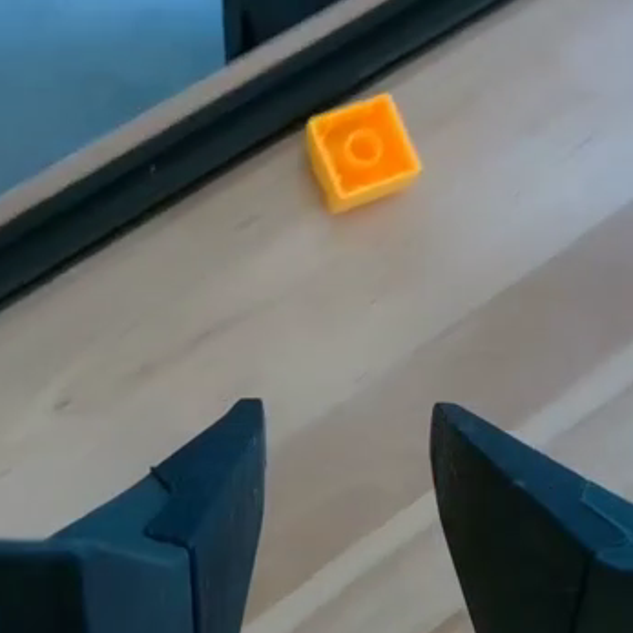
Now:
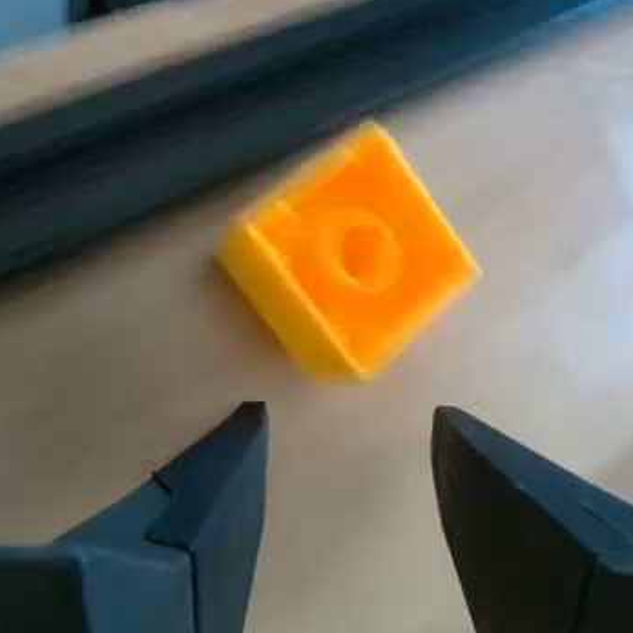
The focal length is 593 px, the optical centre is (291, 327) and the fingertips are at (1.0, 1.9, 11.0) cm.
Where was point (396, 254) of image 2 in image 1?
[380, 147]
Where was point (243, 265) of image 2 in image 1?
[311, 156]
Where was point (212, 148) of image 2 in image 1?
[291, 109]
